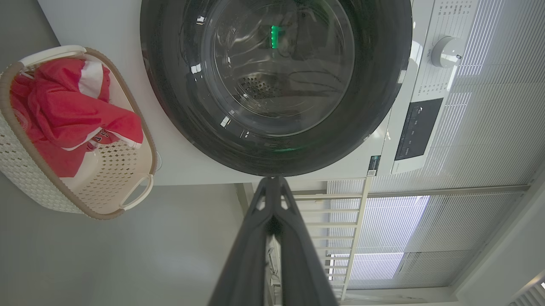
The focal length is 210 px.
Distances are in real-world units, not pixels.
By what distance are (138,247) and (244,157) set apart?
483mm

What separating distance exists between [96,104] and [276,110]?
1.152ft

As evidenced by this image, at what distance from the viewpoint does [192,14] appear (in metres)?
0.36

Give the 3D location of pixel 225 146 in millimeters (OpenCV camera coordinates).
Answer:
(-110, -1, 476)

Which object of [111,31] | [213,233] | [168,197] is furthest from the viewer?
[213,233]

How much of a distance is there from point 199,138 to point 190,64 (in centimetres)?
15.7

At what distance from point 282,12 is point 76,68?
1.283 feet

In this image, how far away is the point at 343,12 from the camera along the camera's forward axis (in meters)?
0.36

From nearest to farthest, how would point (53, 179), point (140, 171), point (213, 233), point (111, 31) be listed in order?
point (53, 179), point (111, 31), point (140, 171), point (213, 233)

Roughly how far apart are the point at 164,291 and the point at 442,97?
3.456 ft

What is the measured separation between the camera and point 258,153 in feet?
1.59

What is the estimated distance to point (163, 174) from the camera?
58.5 cm

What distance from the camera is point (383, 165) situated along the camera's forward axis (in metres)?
0.54

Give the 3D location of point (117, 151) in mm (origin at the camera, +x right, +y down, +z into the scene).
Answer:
(-388, 9, 506)

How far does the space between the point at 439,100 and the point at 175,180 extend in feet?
2.31

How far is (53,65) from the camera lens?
32.2cm

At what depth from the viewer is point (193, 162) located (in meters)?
0.56

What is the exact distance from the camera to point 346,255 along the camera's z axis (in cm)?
212.2

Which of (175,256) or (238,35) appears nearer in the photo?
(238,35)

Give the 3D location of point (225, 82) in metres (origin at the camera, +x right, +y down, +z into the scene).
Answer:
(-0.108, -0.149, 0.474)

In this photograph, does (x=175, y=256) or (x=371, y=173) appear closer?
(x=371, y=173)

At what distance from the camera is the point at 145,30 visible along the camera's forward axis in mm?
363

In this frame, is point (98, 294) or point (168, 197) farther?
point (168, 197)
